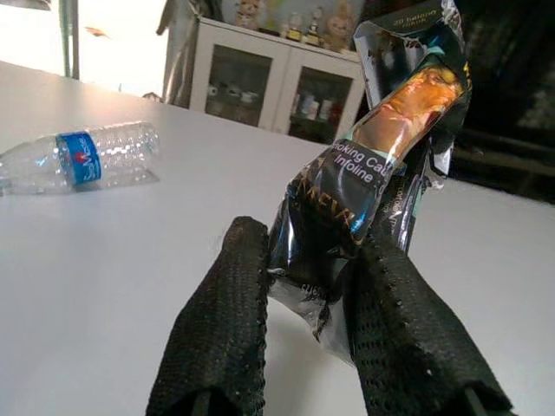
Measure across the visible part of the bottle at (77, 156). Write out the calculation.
Actual size ≈ 5.2 cm
Endpoints: (74, 132), (82, 190)
Apparent size = √((82 − 74)² + (190 − 132)²) = 59 px
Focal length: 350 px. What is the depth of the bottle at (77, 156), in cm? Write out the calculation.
Distance = focal length × actual size ÷ apparent size = 350 × 5.2 ÷ 59 = 30.8 cm
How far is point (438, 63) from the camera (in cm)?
9.3
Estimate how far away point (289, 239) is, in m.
0.078
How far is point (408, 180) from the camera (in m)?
0.099
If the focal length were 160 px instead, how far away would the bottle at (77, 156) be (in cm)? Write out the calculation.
Distance = focal length × actual size ÷ apparent size = 160 × 5.2 ÷ 59 = 14.1 cm
